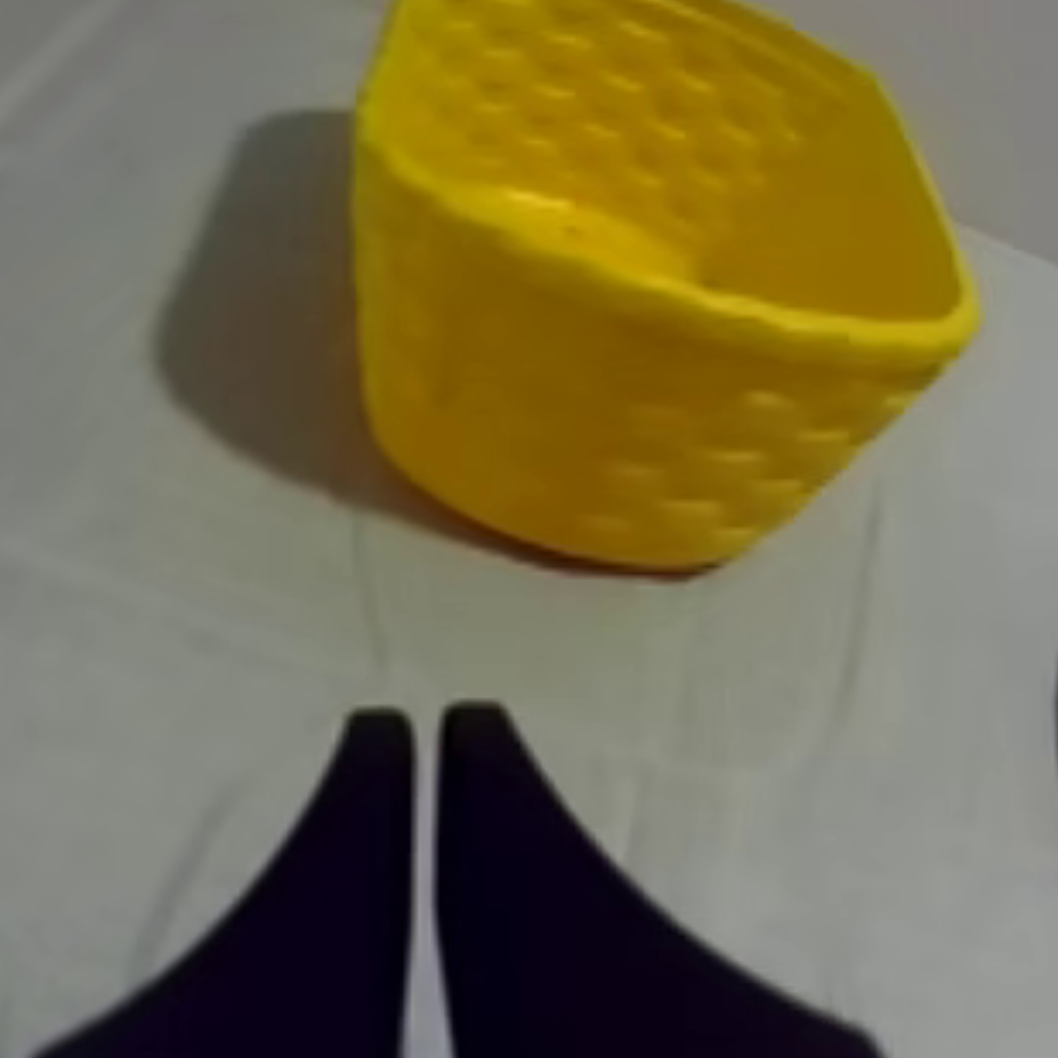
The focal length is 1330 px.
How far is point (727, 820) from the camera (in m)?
0.350
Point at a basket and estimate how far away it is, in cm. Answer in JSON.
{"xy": [734, 255], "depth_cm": 53.0}
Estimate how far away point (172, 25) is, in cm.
60.3
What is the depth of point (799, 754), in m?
0.375
